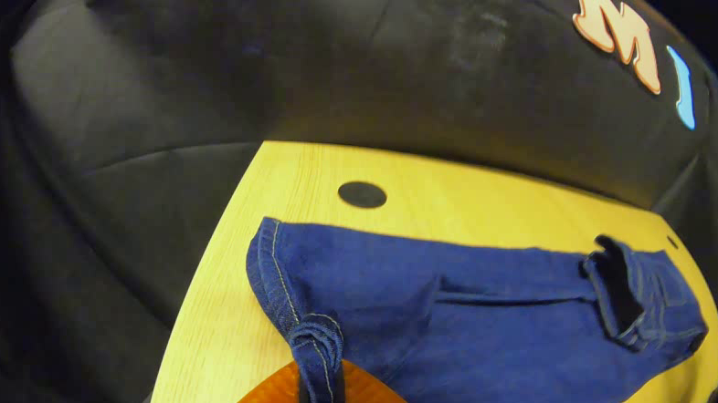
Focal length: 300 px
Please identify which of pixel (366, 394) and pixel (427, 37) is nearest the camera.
Of pixel (366, 394) and pixel (427, 37), nearest the camera position is pixel (366, 394).
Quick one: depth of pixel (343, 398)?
Relative to the camera, pixel (343, 398) sits at a depth of 8.8 cm.
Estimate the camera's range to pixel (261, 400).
The distance from the camera to pixel (261, 400) is 8.1 cm.
